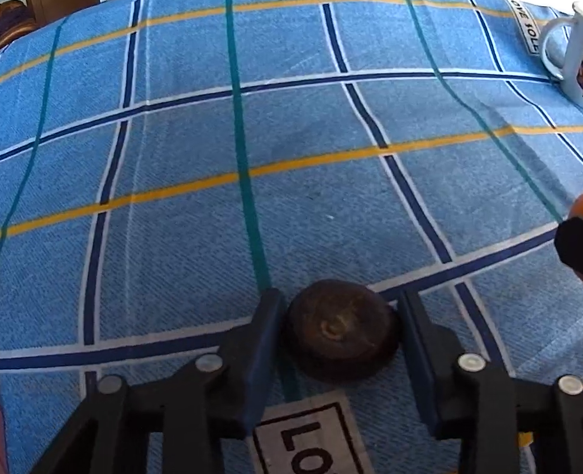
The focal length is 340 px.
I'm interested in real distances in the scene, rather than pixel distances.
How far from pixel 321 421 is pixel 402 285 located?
2.46 inches

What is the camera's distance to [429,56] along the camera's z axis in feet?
0.761

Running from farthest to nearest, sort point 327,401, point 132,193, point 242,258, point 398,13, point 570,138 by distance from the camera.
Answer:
point 398,13 → point 570,138 → point 132,193 → point 242,258 → point 327,401

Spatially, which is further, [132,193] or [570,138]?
[570,138]

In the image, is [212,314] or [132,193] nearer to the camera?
[212,314]

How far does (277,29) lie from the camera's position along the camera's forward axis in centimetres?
22.3

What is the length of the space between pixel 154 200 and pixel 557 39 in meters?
0.392

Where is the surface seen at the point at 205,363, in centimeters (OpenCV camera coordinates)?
(-2.3, 3.2, 8.2)

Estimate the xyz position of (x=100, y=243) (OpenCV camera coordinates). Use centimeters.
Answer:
(-9.2, 0.5, 14.6)

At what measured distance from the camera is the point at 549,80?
0.807 feet

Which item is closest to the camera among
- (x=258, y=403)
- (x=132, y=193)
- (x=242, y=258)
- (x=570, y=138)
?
(x=258, y=403)

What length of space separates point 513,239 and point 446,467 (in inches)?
4.30

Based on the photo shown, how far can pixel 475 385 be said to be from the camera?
0.066m

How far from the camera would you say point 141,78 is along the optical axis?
20.7cm

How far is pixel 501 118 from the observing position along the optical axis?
0.195 metres

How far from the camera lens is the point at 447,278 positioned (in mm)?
132

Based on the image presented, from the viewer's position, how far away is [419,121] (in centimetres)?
19.2

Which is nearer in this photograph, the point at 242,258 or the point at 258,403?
the point at 258,403

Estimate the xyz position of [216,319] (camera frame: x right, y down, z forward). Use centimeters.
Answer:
(-2.9, 3.1, 12.6)

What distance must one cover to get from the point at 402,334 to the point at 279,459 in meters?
0.059

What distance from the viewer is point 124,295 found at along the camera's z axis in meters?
0.131

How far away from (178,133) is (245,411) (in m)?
0.166

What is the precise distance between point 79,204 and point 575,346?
0.834 feet
